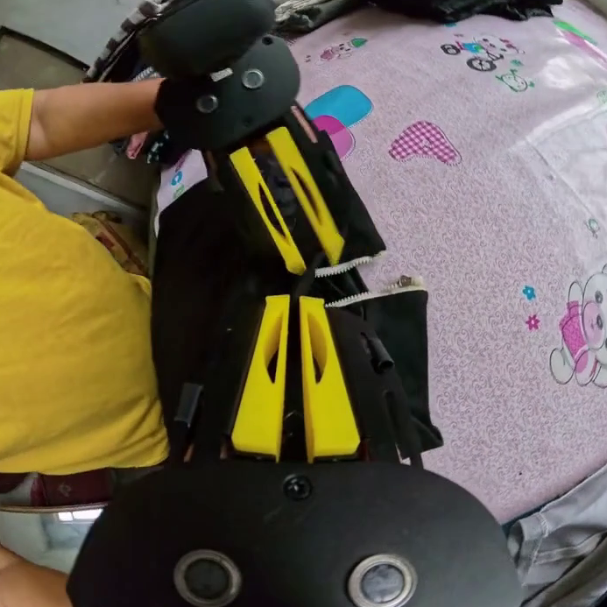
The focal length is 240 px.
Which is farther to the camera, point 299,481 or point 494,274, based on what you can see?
point 494,274

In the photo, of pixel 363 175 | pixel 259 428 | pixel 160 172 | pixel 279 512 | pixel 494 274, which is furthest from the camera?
pixel 160 172

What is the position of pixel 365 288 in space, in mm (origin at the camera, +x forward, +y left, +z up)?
(240, -62, 15)

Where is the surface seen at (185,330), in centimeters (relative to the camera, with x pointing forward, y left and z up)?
(29.2, 15.2, -3.6)

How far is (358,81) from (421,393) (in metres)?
0.473

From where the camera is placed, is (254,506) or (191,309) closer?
(254,506)

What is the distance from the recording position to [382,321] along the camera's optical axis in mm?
214

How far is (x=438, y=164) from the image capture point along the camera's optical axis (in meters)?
0.231

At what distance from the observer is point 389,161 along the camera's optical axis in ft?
0.861

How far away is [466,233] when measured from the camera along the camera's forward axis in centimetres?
20.8

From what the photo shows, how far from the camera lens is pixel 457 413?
18.7 cm

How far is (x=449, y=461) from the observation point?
0.181m

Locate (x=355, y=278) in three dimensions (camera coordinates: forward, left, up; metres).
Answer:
(0.237, -0.051, 0.024)

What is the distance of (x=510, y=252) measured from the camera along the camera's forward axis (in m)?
0.185

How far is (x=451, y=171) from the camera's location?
0.223 meters

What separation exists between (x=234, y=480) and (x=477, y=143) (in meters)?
0.360

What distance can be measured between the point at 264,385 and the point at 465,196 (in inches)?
10.57

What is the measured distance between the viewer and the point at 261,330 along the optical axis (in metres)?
0.095

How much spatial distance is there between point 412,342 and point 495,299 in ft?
0.299

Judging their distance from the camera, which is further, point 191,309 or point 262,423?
point 191,309

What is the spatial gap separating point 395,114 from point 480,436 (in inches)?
15.76

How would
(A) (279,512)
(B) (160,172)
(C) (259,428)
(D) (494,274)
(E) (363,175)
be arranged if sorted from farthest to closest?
(B) (160,172) > (E) (363,175) > (D) (494,274) > (C) (259,428) > (A) (279,512)
